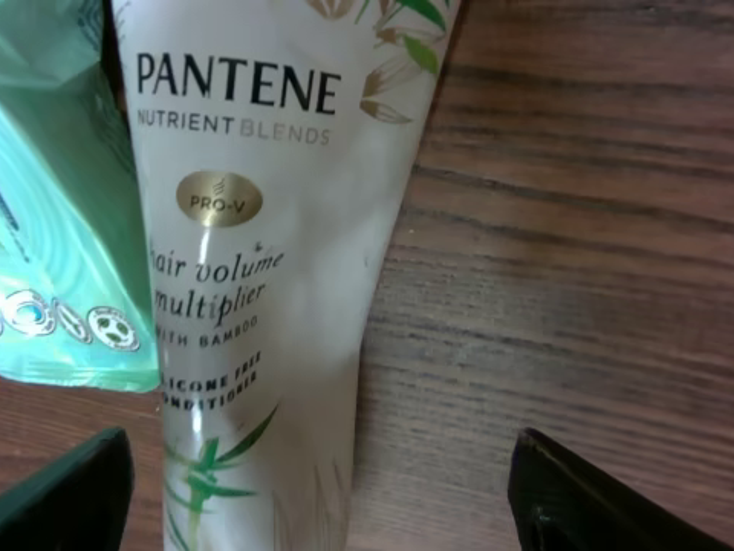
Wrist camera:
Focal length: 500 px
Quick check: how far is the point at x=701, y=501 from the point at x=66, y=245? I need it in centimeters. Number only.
17.5
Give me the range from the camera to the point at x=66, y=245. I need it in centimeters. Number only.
10.1
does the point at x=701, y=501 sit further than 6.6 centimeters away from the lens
yes
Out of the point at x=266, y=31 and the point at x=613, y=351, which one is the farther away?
point at x=613, y=351
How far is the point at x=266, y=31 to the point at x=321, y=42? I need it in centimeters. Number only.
0.8
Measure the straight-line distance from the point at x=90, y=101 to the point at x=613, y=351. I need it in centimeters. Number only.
13.3
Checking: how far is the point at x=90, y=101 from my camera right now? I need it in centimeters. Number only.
9.9
